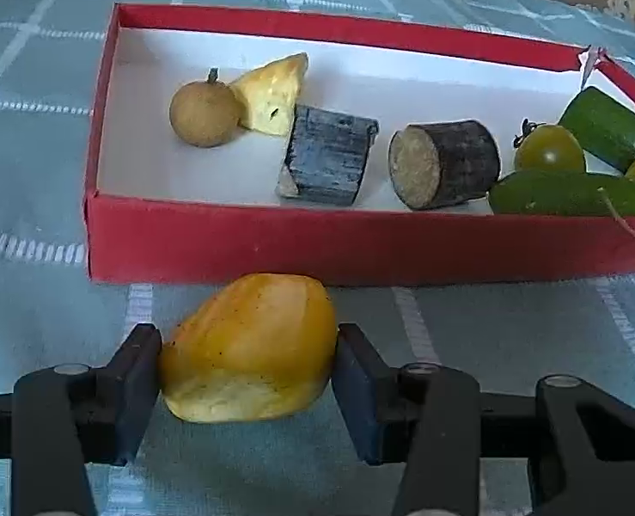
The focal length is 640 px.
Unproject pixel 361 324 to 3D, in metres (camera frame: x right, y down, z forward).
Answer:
(0.014, 0.022, 0.209)

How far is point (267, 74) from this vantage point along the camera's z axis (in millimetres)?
277

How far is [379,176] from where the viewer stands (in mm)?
279

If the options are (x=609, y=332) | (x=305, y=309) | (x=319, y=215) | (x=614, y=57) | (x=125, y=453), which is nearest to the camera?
(x=125, y=453)

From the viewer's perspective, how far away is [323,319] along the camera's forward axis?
0.478 feet

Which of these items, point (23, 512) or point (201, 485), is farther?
point (201, 485)

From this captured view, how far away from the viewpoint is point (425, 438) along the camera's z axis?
85mm

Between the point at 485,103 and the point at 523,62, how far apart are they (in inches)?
2.35

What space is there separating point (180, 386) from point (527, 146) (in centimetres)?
21.0

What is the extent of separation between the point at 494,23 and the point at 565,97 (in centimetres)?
18.1

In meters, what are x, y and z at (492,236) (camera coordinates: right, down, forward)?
(0.060, -0.007, 0.214)

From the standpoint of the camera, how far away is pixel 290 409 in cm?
14.3

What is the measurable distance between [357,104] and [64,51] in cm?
17.0

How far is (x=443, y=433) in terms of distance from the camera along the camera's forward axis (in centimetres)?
8.6

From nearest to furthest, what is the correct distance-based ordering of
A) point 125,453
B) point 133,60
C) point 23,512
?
point 23,512, point 125,453, point 133,60

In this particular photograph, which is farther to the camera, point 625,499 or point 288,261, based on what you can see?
point 288,261

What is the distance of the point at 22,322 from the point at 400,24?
280mm

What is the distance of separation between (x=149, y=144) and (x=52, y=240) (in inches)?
2.90

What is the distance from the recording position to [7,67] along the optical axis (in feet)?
1.000

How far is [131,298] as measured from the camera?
0.197m

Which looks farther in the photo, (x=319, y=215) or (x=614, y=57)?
(x=614, y=57)

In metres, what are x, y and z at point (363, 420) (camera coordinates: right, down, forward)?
(0.008, 0.028, 0.111)

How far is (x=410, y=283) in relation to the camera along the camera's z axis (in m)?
0.225
